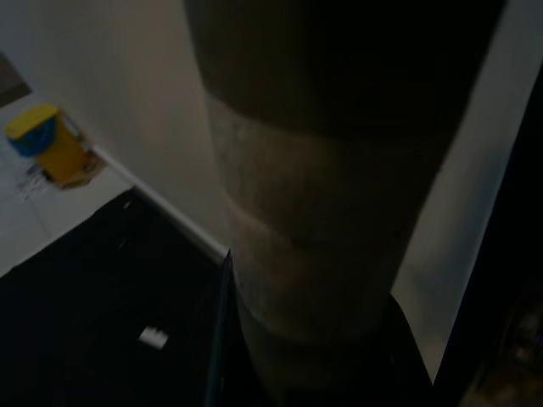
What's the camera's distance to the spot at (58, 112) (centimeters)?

107.1

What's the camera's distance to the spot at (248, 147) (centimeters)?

4.7

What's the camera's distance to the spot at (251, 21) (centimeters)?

4.0

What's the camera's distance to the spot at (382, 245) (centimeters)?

5.2

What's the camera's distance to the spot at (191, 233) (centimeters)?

91.6

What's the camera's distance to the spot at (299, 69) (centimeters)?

4.2

